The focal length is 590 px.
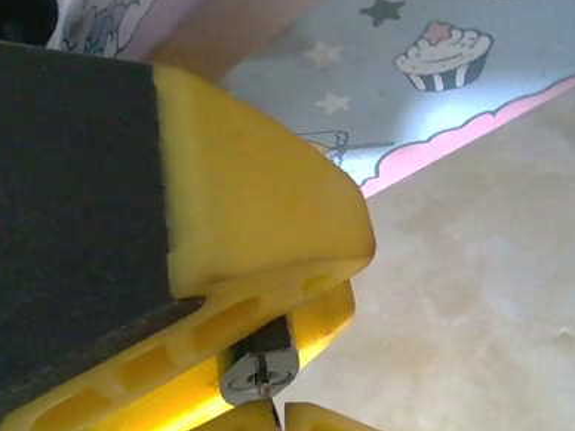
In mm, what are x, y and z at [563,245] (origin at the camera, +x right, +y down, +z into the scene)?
(64, 7, 137)

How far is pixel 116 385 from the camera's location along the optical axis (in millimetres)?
74

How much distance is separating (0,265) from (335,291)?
0.059m

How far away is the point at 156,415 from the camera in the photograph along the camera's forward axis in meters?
0.104

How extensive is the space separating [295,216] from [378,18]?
0.137 feet

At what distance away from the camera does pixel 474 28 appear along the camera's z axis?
0.103 meters

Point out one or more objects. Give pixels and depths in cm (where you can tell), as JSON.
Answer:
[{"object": "padlock", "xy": [261, 373], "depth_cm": 9.5}, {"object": "key", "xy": [273, 405]}]

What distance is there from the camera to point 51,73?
7.8 cm

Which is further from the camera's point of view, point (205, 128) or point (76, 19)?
point (76, 19)

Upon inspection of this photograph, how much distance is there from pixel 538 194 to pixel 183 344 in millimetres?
103

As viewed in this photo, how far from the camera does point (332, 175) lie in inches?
3.55

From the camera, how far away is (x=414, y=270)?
15.8 centimetres

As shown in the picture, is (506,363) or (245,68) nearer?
(245,68)

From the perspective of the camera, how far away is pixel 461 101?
118mm

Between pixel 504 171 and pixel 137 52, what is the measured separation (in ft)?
0.314

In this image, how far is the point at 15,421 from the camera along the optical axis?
0.066m

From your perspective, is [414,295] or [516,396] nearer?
[516,396]

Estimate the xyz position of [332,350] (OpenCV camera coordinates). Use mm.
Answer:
(13, 38, 167)
